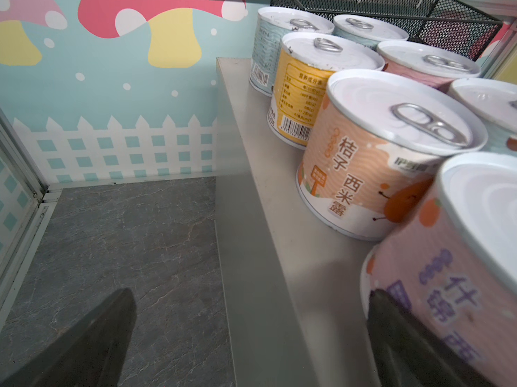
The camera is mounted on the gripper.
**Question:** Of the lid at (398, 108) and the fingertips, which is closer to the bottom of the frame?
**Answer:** the fingertips

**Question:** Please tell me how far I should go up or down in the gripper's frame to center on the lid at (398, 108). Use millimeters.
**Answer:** up 61

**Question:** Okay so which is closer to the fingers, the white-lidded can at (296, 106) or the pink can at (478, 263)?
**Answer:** pink can

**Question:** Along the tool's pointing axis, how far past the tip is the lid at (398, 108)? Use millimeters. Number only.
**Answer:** 56

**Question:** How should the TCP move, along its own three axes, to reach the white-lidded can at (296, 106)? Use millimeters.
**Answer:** right 37, then up 49, then forward 111

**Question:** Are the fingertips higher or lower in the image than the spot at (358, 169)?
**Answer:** lower

